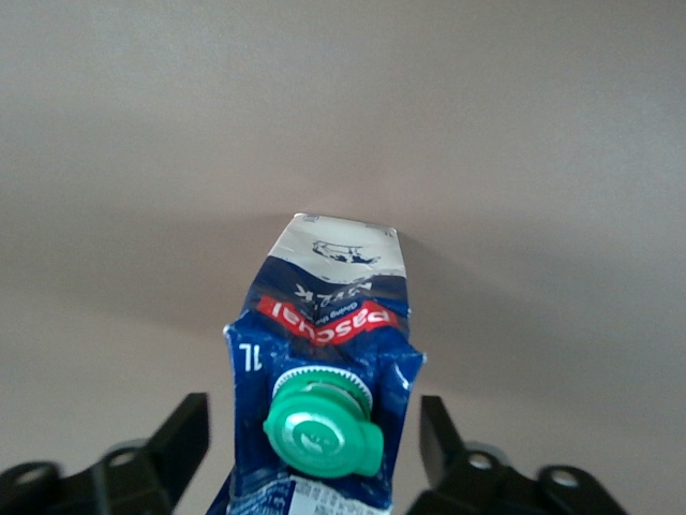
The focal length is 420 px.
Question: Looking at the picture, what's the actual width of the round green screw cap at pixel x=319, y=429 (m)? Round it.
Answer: 0.03

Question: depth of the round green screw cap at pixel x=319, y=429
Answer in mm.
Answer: 115

